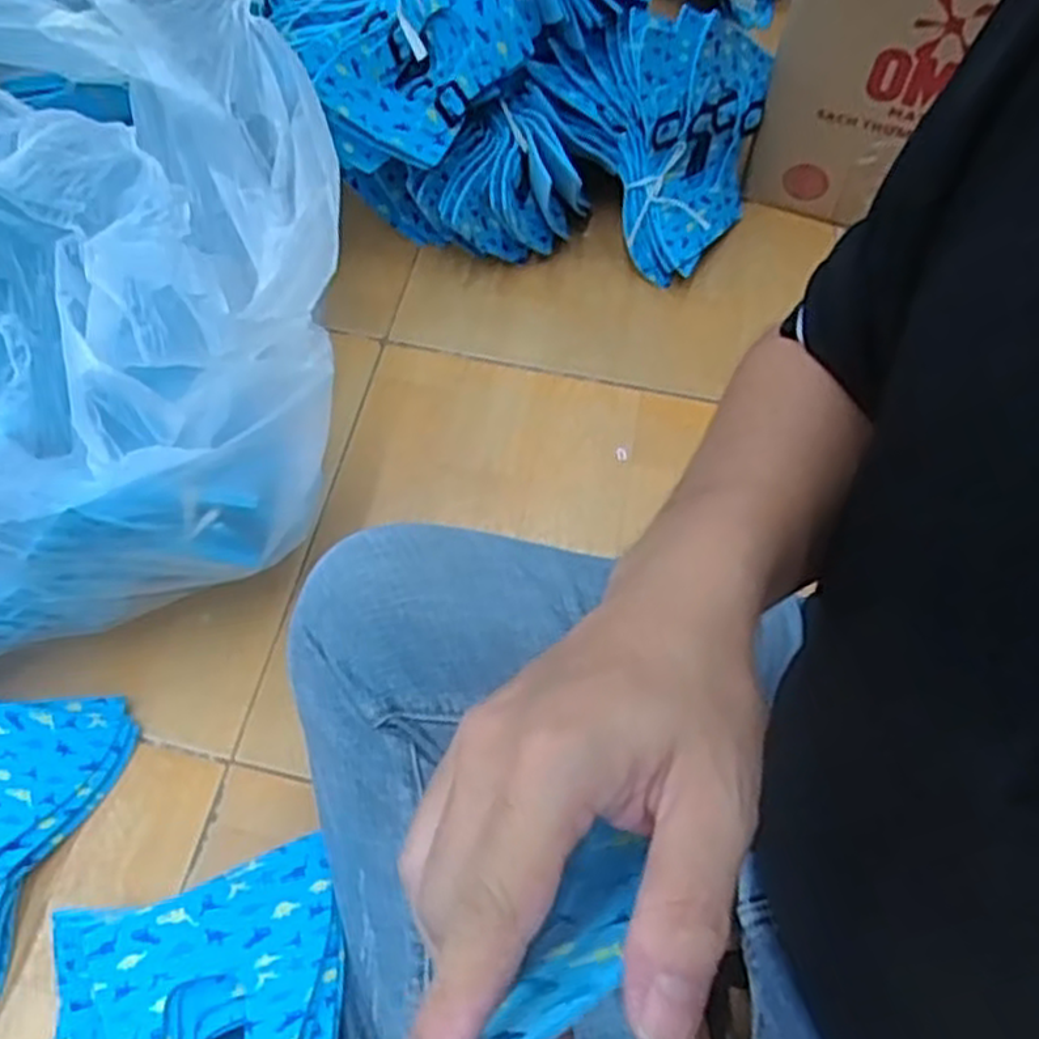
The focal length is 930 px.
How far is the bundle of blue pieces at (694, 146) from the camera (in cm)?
85.1
